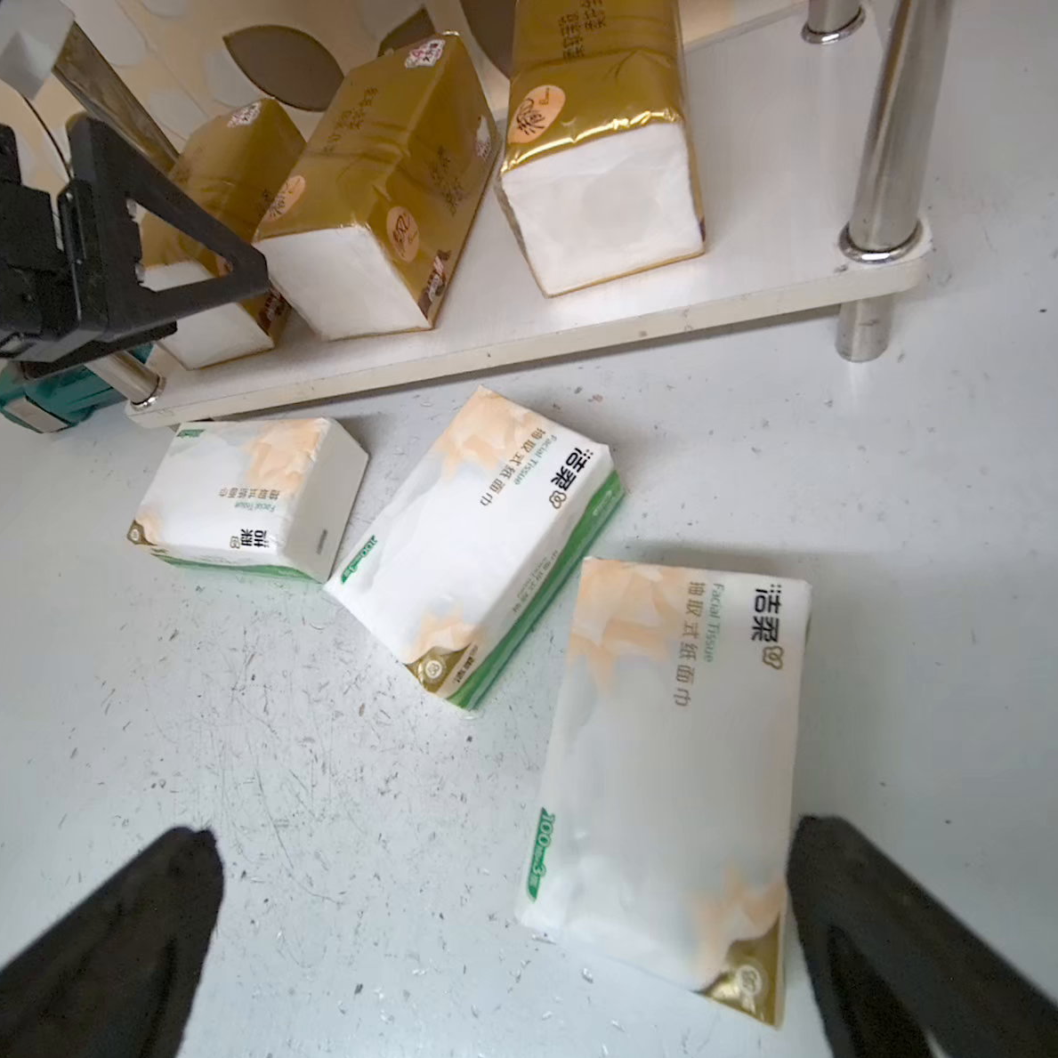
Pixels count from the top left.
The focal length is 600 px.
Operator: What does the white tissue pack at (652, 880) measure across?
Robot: 0.085 m.
